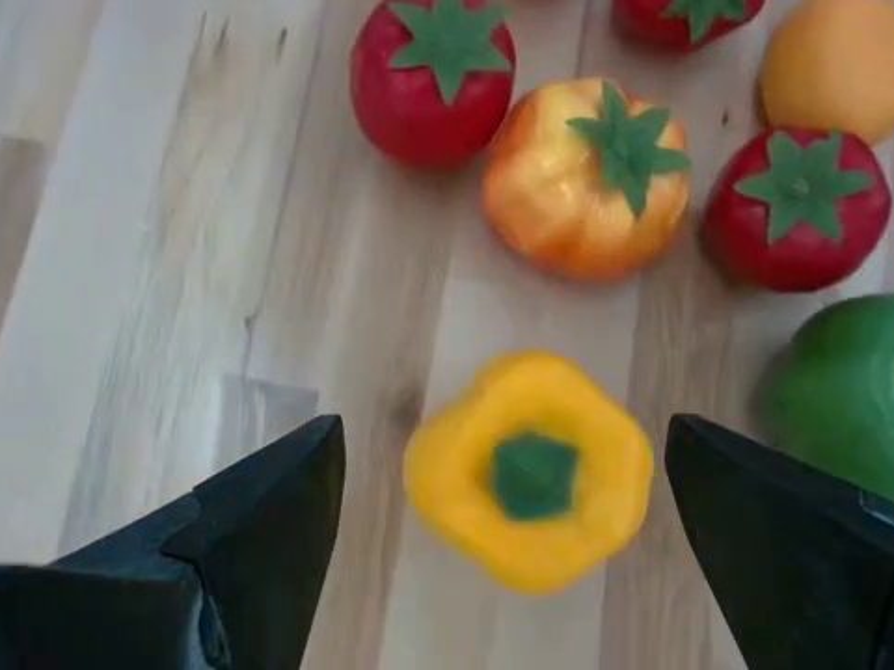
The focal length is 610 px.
1. please estimate depth for the orange @ (840, 62)
[1] 11.5 centimetres [2] 7.8 centimetres [3] 25.0 centimetres [4] 16.9 centimetres
[3] 25.0 centimetres
2. Is the yellow pepper @ (529, 458) less than 16 centimetres away from the gripper tips or not?
[1] Yes [2] No
[1] Yes
3. Is the gripper to the left of the orange @ (840, 62) in the image?
[1] Yes [2] No
[1] Yes
4. What's the vertical misalignment between the gripper heading and the orange @ (840, 62), seen in the wrist cam?
[1] down by 8.0 centimetres [2] up by 8.0 centimetres
[2] up by 8.0 centimetres
